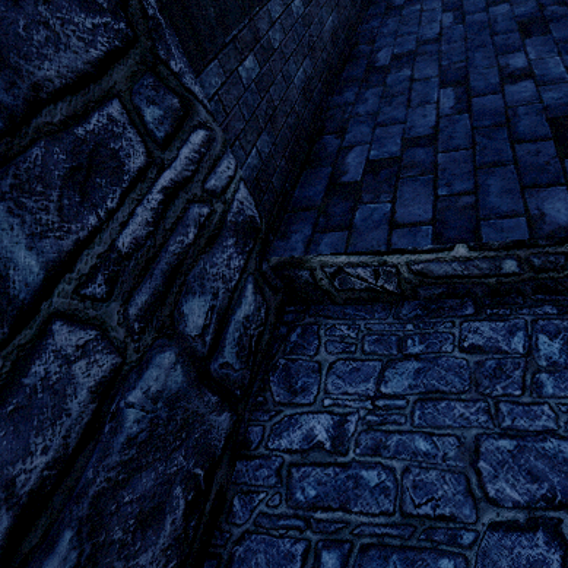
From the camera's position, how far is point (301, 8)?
3.87 meters

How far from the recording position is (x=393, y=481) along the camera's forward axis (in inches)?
91.2

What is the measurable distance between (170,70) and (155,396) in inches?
57.7

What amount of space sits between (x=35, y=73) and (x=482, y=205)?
2.30 metres

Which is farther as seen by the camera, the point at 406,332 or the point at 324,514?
the point at 406,332

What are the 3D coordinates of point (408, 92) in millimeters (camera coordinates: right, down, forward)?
(1141, -1763, 3983)

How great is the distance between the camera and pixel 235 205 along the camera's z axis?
2.71m

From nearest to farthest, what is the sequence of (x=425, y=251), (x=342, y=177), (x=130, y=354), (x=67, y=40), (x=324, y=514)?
(x=67, y=40) < (x=130, y=354) < (x=324, y=514) < (x=425, y=251) < (x=342, y=177)

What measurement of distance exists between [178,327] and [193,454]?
585mm

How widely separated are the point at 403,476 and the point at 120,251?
164cm

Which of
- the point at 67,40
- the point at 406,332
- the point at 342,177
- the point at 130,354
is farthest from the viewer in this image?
the point at 342,177

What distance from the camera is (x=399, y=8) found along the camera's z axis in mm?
5852

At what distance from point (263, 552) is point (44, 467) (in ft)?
3.79

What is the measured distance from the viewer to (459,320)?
2733mm

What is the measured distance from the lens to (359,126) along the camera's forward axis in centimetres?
383

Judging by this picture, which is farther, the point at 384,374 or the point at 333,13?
the point at 333,13

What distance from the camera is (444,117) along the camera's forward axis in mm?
3492

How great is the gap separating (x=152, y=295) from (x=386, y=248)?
1.34 metres

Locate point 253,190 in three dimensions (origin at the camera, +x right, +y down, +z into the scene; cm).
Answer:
(-18, -61, 298)

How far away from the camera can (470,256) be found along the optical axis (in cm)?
255

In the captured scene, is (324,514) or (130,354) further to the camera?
(324,514)

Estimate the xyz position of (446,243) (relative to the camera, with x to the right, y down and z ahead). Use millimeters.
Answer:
(940, -241, 2588)

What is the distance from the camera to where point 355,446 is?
98.3 inches
